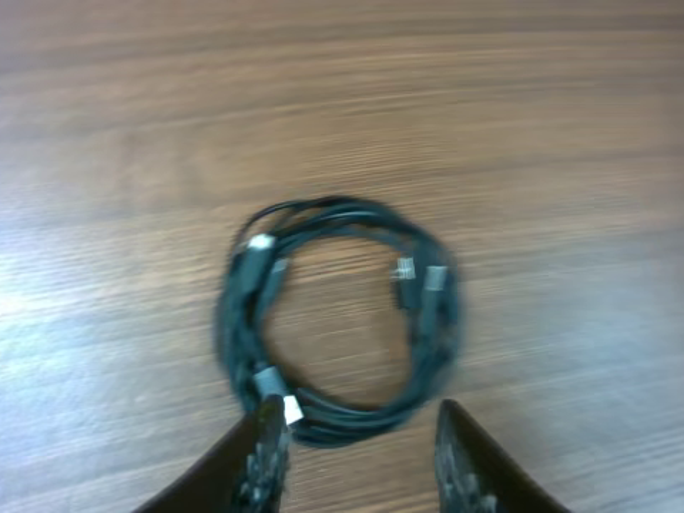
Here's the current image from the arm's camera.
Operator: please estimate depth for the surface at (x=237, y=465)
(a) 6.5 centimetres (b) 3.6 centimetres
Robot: a
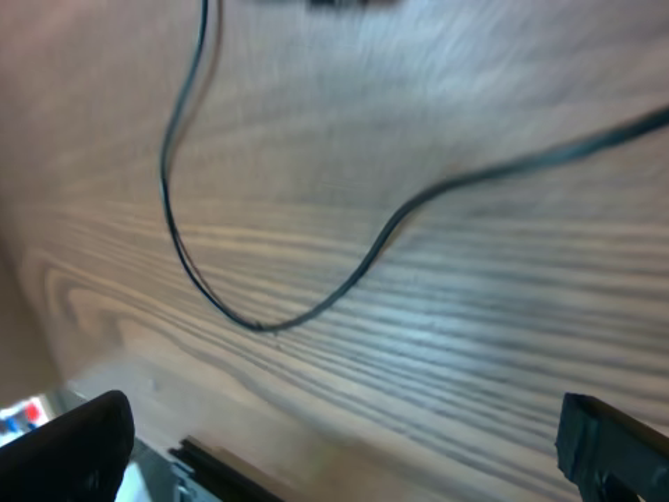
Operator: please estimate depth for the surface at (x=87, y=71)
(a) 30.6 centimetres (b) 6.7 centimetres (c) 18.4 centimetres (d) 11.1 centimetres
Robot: a
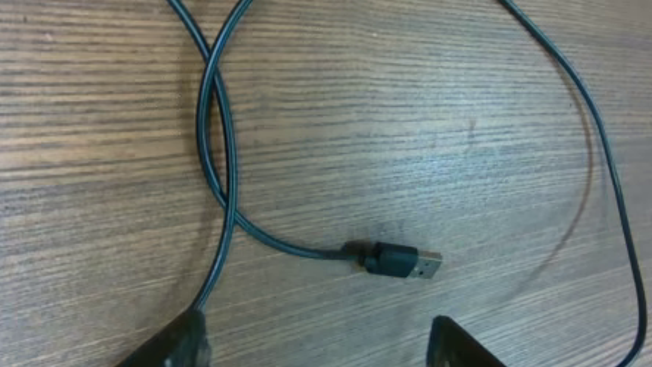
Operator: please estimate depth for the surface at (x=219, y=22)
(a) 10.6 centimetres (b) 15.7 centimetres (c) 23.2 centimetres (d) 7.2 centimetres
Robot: b
